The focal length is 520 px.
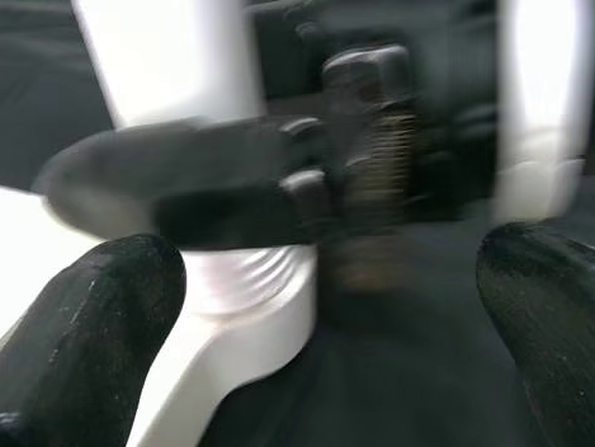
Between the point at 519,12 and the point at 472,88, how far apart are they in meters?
0.013

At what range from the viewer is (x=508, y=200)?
0.302ft

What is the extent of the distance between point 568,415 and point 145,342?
0.197ft

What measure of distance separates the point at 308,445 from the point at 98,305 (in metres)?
0.107

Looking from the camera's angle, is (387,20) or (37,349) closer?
(37,349)

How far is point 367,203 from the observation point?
0.273ft

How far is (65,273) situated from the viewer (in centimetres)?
7.6

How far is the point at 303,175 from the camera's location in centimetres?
7.9

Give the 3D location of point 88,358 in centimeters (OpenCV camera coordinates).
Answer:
(-2.7, 1.7, 6.5)

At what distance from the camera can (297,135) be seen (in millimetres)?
80

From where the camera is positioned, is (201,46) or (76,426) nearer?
(76,426)

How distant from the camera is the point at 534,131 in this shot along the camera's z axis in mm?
82

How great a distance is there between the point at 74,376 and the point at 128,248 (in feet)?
0.068

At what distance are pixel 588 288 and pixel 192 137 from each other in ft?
0.214

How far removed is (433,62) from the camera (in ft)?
0.269

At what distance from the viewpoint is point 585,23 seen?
7.7 centimetres

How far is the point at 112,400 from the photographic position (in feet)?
0.221

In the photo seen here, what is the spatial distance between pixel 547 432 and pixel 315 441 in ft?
0.306

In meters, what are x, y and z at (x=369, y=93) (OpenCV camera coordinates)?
(0.011, -0.020, 0.080)

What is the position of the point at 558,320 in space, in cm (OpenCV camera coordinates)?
(3.8, 1.4, 7.5)
